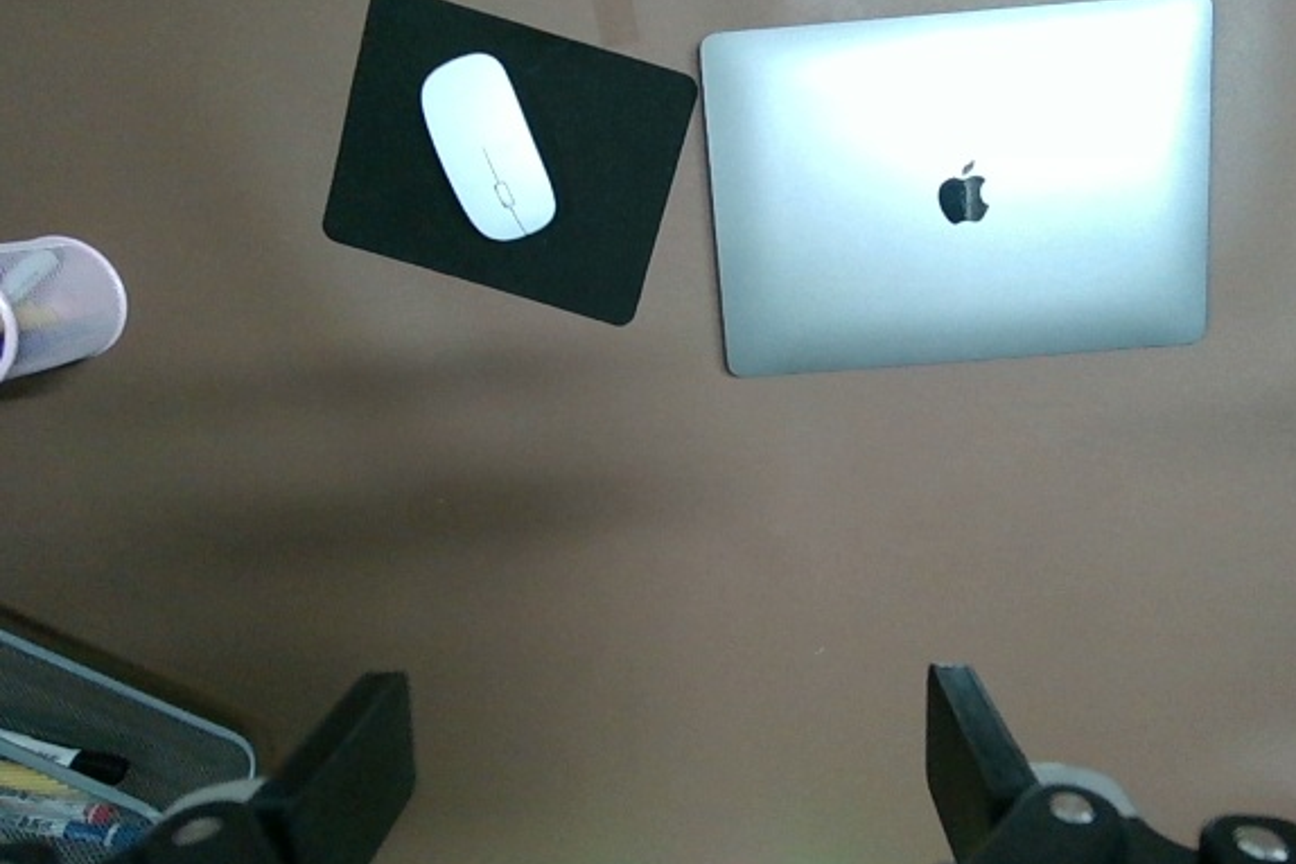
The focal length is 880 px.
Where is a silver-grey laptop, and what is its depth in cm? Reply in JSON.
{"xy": [951, 188], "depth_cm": 53.5}
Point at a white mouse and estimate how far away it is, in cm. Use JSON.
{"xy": [475, 116], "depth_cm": 51.9}
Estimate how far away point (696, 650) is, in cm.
60.8
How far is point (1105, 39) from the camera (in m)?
0.517
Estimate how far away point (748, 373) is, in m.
0.563
